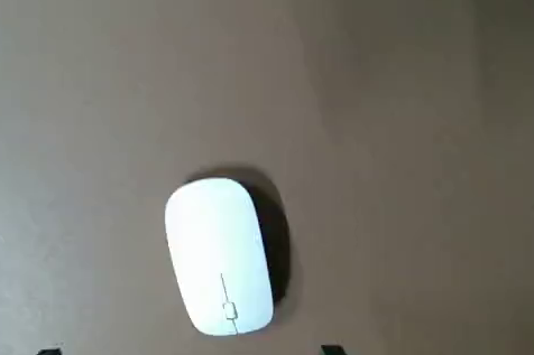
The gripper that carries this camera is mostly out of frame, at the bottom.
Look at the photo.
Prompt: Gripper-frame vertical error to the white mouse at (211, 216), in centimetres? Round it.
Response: 3 up

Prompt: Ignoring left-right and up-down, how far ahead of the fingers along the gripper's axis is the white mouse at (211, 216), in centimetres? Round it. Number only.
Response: 11

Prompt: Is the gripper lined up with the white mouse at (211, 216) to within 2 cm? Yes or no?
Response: No

